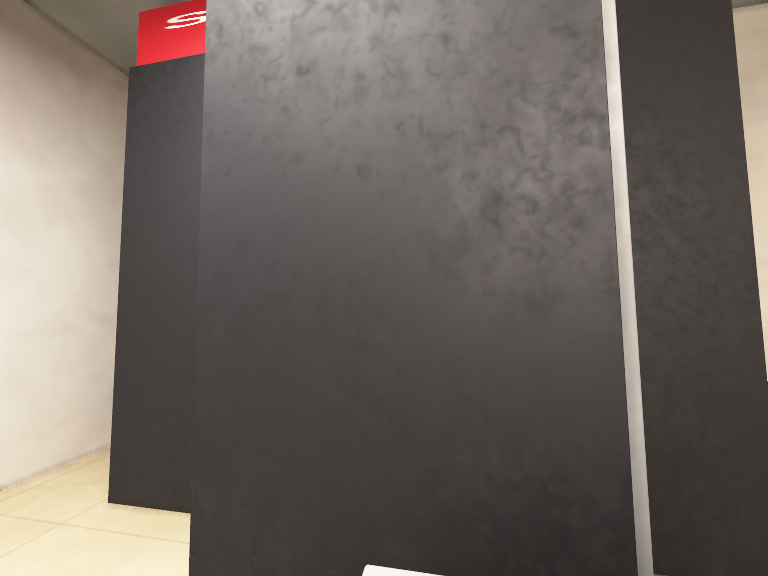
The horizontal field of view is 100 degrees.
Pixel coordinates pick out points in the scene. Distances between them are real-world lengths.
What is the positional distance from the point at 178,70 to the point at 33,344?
2.051 metres

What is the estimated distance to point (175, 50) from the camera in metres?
2.032

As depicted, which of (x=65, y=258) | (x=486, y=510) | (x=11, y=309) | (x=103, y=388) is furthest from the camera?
(x=103, y=388)

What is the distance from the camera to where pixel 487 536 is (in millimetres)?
475

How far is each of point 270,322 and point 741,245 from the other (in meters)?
1.868

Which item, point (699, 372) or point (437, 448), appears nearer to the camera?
point (437, 448)

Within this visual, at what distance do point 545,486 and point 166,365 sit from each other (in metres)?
2.032

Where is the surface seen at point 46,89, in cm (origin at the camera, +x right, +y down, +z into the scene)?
(-239.1, -140.6, 229.3)

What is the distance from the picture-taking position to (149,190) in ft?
6.432

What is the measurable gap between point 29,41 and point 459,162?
3.384 meters

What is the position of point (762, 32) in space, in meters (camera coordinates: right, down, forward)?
(2.628, -1.774, 2.247)

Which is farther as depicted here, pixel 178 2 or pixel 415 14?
pixel 178 2

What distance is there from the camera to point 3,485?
6.639 feet

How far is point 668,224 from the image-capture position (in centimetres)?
140.1

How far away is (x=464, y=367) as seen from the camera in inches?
19.62

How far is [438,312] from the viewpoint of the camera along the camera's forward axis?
1.679 ft

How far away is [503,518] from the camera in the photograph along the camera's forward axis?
1.551 ft

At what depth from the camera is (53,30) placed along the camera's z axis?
234.3 cm

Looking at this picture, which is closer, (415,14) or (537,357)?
(537,357)

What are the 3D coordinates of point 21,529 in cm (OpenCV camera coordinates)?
(-184.1, 122.6, 164.4)

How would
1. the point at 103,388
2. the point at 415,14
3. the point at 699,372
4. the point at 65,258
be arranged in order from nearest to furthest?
the point at 415,14 < the point at 699,372 < the point at 65,258 < the point at 103,388

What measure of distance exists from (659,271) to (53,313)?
3.660 m

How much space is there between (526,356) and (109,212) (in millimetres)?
3422
